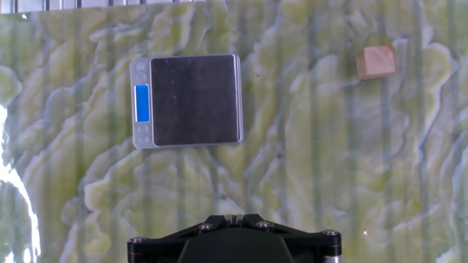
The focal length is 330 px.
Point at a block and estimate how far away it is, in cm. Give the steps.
Position in the image: (374, 58)
Endpoints: (373, 47), (377, 77)
Apparent span = sqrt((377 - 373)**2 + (77 - 47)**2) = 30 px
Real span ~ 3.3 cm
Distance = focal length * real span / apparent span = 330 * 3.3 / 30 = 36.3 cm
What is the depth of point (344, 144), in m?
0.39
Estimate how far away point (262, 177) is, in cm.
39.0
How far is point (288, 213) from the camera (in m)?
0.39
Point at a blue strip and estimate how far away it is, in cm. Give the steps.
Position in the image: (142, 88)
Endpoints: (142, 85), (142, 121)
Apparent span = 121 - 85 = 36 px
Real span ~ 4.2 cm
Distance = focal length * real span / apparent span = 330 * 4.2 / 36 = 38.5 cm
